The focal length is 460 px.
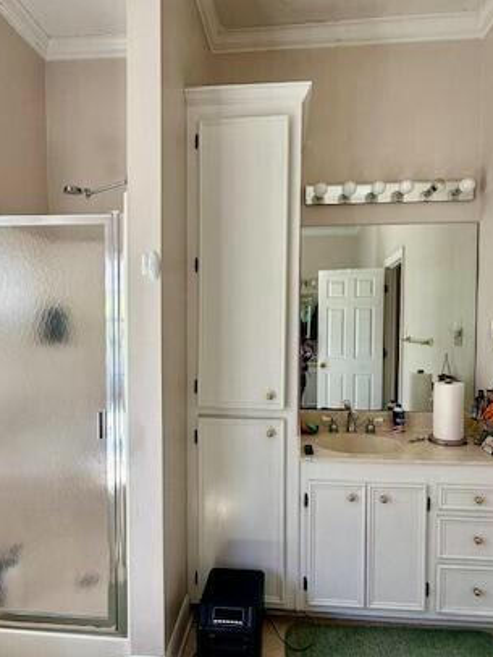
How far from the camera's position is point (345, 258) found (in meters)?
2.49

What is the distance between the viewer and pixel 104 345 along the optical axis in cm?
176

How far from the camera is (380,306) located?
96.9 inches

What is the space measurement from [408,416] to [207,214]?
1476mm

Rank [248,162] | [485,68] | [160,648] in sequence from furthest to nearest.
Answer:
[485,68]
[248,162]
[160,648]

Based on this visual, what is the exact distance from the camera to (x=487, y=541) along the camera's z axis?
1952mm

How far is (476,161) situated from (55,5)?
2.30m

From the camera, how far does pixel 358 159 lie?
8.34 ft

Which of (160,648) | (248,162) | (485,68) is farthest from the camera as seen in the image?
(485,68)

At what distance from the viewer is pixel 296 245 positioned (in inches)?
79.5

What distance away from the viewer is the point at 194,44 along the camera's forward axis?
2235mm

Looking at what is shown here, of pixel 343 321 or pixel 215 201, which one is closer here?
pixel 215 201

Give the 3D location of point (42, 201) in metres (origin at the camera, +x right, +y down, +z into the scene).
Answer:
(-1.15, -0.71, 2.68)

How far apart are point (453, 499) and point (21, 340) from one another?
191 cm

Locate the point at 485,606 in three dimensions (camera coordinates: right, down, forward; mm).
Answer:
(1045, 1212, 1947)

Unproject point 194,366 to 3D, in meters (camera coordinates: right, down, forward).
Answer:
(-0.23, 0.17, 2.07)

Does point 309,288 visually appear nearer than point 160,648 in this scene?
No

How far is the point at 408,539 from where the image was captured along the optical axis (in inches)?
78.0

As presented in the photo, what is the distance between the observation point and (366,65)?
2.54 metres

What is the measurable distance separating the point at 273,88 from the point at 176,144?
0.49 metres

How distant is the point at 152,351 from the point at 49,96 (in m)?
1.92

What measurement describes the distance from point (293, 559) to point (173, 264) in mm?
1403

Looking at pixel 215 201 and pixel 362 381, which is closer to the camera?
pixel 215 201
